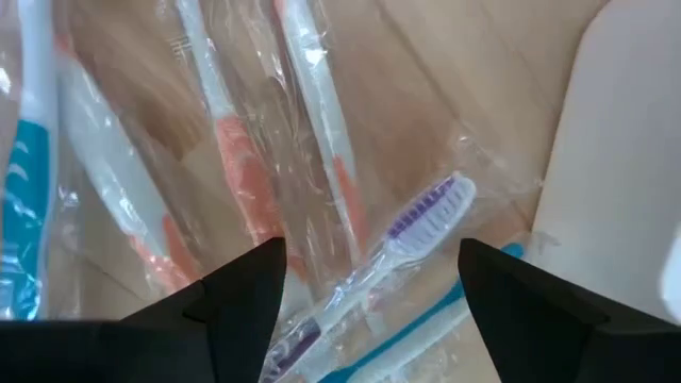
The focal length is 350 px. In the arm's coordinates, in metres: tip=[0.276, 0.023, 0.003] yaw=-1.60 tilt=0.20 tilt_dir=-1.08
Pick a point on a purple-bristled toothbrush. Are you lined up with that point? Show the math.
Purple-bristled toothbrush: at (419, 226)
Going straight down, the gripper lands at: (364, 236)
Offset right in the image ~ 0.015 m
Offset up in the image ~ 0.006 m
Image right, in the arm's axes = (cos(yaw), sin(yaw)) = (cos(-1.60), sin(-1.60)) = (-0.029, -1.000)
Image up, in the arm's axes = (-sin(yaw), cos(yaw)) = (1.000, -0.029)
Move = offset right * image right + offset up * image up = 0.015 * (-0.029, -1.000) + 0.006 * (1.000, -0.029) = (0.006, -0.015) m
Goal = tip + move = (0.276, 0.023) + (0.006, -0.015) = (0.282, 0.008) m
Distance to move = sqrt(0.006**2 + (-0.015)**2) = 0.016 m
Lined up (within 0.02 m)? 0.016 < 0.02, so yes
